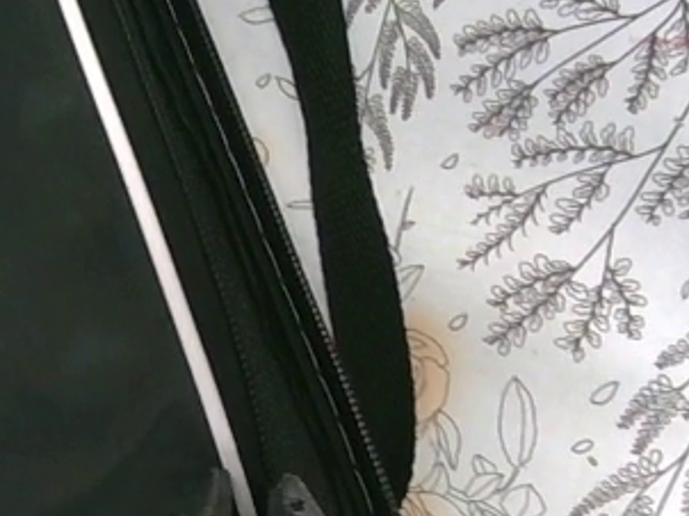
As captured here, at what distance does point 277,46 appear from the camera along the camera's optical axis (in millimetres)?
226

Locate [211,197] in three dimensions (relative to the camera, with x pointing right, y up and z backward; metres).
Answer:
(-0.024, 0.010, -0.160)

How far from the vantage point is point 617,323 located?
20.9cm

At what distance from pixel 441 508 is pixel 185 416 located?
0.281ft

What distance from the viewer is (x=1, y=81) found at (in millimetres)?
163

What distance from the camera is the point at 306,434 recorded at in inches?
6.25

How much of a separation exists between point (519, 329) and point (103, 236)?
4.02 inches

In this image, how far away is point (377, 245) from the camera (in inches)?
8.49

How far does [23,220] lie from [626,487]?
14.3 cm

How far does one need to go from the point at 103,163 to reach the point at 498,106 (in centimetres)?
10.1

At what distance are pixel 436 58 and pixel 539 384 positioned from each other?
0.080 metres

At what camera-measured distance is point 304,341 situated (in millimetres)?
166

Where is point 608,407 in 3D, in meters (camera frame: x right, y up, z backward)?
(0.060, -0.035, -0.207)

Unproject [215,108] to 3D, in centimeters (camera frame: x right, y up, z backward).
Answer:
(-2.4, 2.8, -17.0)

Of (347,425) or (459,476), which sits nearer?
(347,425)

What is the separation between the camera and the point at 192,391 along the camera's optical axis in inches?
5.81

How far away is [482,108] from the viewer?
0.218 meters

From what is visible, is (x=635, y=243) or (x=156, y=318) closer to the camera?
(x=156, y=318)

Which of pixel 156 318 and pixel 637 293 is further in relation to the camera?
pixel 637 293

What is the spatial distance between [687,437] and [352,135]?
10.4 centimetres

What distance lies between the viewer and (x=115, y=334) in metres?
0.153
